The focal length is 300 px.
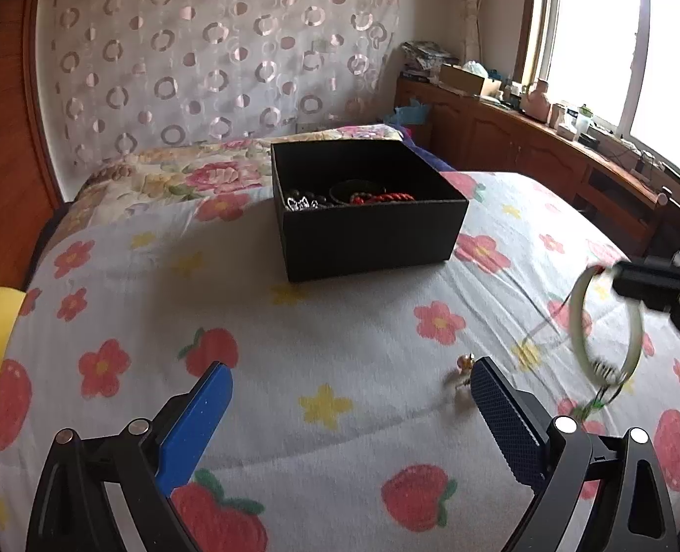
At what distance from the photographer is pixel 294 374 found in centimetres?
15.7

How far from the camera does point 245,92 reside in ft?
5.250

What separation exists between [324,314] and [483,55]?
7.527 ft

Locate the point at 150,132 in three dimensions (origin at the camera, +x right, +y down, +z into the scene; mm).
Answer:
(-1206, -901, 1488)

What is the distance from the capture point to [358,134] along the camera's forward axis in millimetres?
1228

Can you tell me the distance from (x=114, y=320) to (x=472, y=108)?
71.08 inches

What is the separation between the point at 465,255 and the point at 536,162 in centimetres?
132.9

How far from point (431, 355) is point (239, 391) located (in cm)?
11.1

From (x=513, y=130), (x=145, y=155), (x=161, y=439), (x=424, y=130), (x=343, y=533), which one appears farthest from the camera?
(x=424, y=130)

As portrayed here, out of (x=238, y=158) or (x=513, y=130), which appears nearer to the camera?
(x=238, y=158)

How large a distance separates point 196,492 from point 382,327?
142 mm

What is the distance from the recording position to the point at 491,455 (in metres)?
0.123

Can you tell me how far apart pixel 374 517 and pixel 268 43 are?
208.2 cm

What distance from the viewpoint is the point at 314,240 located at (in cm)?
18.5

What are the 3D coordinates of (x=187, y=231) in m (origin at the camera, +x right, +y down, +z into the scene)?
(-0.137, -0.040, 0.246)

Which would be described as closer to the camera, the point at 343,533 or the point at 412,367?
the point at 343,533

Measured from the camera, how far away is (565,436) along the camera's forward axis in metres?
0.055

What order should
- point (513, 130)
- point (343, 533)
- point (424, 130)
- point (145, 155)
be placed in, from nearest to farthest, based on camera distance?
point (343, 533) → point (145, 155) → point (513, 130) → point (424, 130)

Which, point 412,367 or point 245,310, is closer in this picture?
point 412,367

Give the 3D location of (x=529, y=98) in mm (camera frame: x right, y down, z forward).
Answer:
(1037, -991, 1226)

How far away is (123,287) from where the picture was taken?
0.193 meters

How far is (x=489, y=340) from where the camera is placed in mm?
178

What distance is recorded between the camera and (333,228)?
0.597ft
